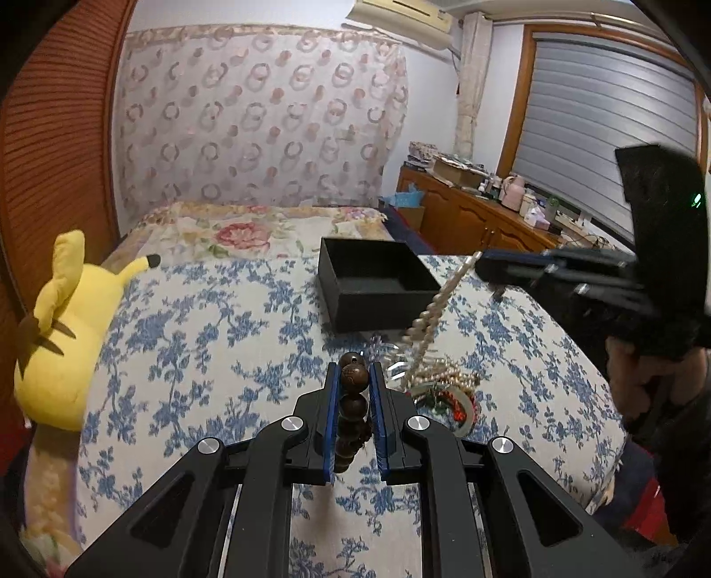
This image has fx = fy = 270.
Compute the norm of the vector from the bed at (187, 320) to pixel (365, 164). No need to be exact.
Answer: approximately 217 cm
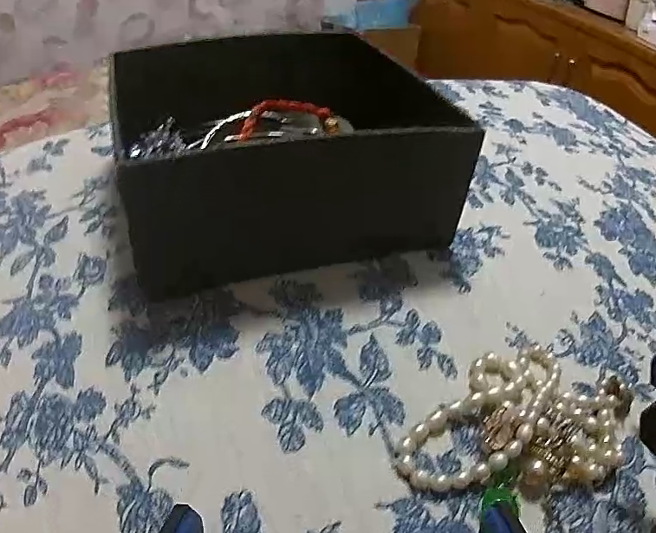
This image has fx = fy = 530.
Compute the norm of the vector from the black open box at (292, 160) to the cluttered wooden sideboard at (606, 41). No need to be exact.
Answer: approximately 143 cm
